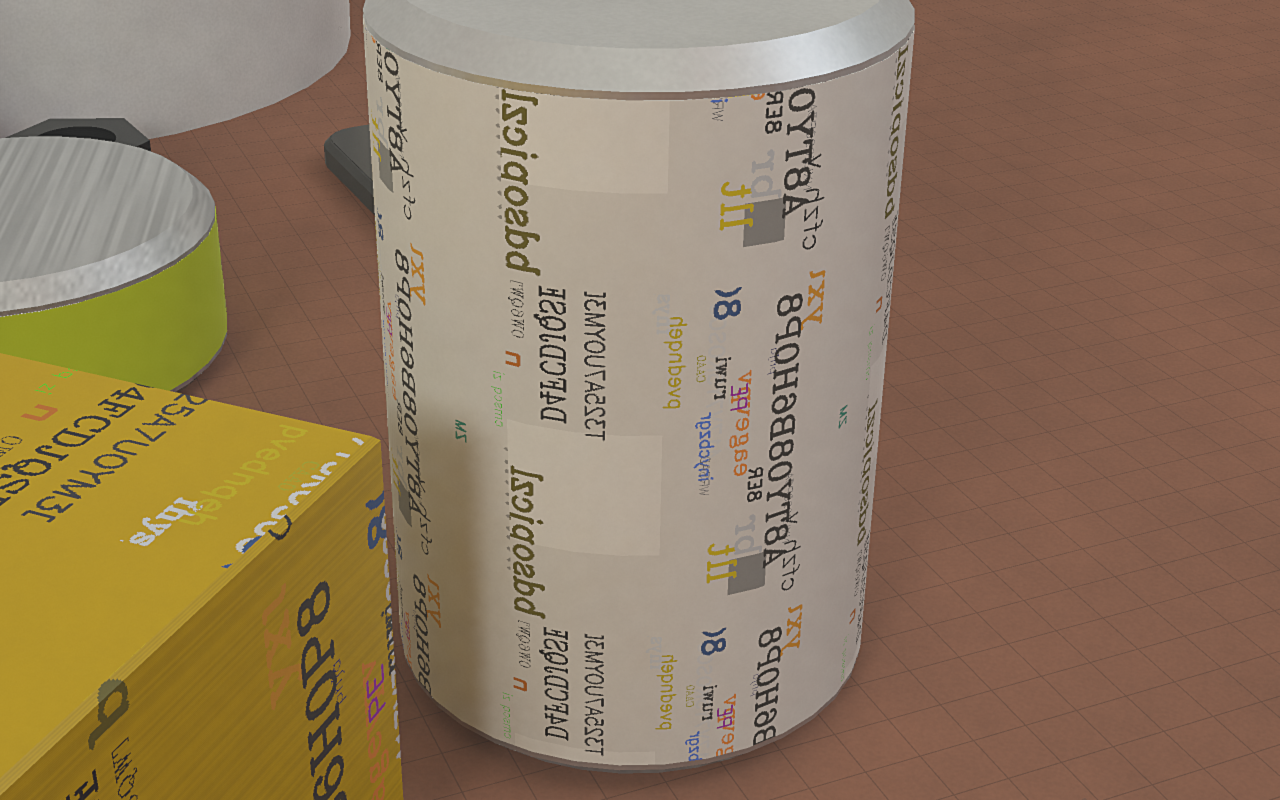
Operator: The can seen at (634, 358) is how far from the surface at (92, 570)?
1) 15.6 cm
2) 33.0 cm
3) 69.7 cm
4) 7.4 cm
Robot: 4
Operator: hey which is further back, the can seen at (634, 358) or the surface at (900, 319)
1) the surface at (900, 319)
2) the can seen at (634, 358)
Robot: 1
Operator: Which is closer to where the photo was taken from, the surface at (92, 570) or the surface at (805, 482)?
1) the surface at (805, 482)
2) the surface at (92, 570)
Robot: 2
